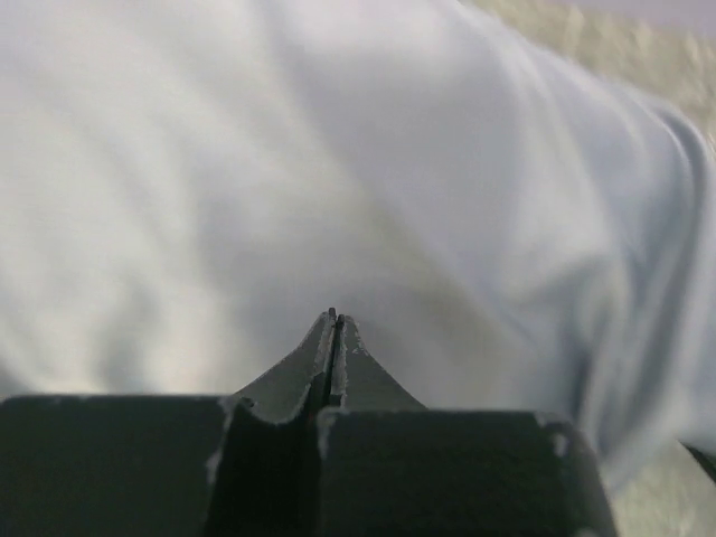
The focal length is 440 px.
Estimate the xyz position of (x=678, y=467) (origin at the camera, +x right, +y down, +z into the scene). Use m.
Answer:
(0.326, 0.198, 0.439)

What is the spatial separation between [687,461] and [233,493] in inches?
22.05

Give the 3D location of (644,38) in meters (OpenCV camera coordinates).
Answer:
(0.323, -0.260, 0.484)

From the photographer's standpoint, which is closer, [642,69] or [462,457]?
[462,457]

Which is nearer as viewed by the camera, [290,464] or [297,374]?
[290,464]

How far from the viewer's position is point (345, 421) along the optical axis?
0.03 metres

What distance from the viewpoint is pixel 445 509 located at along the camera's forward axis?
2.9cm

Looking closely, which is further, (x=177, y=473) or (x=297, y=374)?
(x=297, y=374)

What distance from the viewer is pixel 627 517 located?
1.368 feet

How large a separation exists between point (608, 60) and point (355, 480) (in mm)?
568

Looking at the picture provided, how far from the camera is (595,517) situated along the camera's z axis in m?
0.03

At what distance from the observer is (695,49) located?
19.83 inches

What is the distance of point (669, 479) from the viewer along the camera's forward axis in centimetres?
43.4

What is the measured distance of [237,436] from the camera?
0.129 feet

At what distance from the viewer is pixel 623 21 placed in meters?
0.48

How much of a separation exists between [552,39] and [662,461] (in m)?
0.44

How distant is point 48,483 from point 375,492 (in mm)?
23
